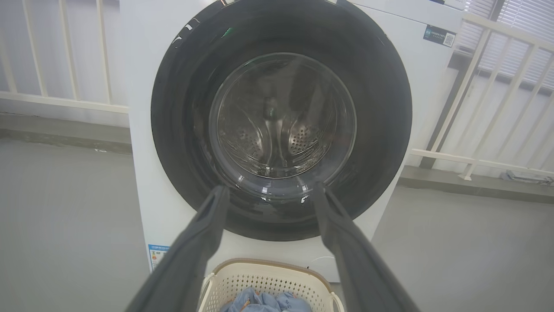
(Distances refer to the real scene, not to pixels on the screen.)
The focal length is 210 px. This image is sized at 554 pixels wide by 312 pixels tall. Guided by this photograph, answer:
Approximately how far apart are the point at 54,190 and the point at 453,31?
1351 millimetres

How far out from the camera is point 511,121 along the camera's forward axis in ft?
4.046

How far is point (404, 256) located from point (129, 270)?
927mm

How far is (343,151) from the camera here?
0.456m

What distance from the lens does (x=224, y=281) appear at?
0.515 metres

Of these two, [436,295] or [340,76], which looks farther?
[436,295]

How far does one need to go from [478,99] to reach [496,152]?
402mm

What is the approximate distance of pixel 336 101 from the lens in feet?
1.359

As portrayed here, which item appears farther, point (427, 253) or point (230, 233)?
point (427, 253)

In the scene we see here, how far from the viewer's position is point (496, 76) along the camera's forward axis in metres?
1.145

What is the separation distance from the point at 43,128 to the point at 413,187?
2.207 metres

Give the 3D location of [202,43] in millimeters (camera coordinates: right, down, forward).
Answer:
(-111, -169, 329)

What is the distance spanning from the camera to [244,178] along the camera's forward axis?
0.474m

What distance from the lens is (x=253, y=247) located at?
1.804 ft

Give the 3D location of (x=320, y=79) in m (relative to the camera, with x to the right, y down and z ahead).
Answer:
(0.085, -0.134, 0.396)

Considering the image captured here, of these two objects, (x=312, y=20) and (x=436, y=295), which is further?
(x=436, y=295)

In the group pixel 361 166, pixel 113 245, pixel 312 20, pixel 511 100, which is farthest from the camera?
pixel 511 100

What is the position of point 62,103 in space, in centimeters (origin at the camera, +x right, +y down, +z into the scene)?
(-113.0, -26.6, 110.7)

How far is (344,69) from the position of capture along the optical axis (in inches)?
14.28

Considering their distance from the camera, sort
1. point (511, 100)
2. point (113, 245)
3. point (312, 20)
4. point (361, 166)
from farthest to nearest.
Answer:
point (511, 100), point (113, 245), point (361, 166), point (312, 20)

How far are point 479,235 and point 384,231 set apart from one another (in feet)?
1.686

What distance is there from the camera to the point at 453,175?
1441 millimetres

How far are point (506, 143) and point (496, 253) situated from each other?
32.61 inches
